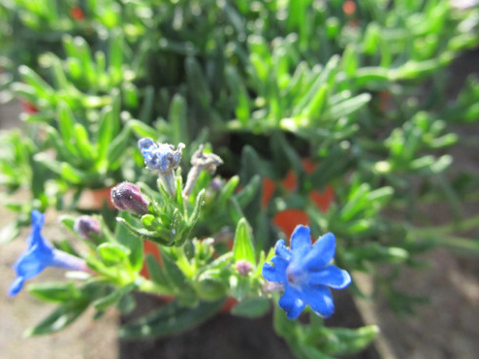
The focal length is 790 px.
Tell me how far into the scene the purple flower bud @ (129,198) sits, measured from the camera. about 0.121 m
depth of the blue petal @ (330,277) about 0.120 m
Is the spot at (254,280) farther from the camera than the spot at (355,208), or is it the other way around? the spot at (355,208)
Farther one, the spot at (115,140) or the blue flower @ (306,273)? the spot at (115,140)
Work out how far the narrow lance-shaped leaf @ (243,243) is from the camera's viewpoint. about 0.133 m
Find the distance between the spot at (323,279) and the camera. about 0.121 m
